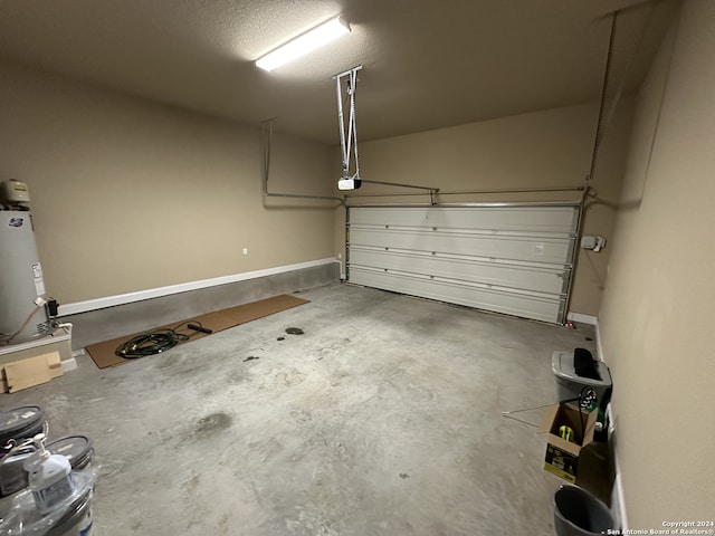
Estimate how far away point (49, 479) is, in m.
1.175
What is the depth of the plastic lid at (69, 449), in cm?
166.4
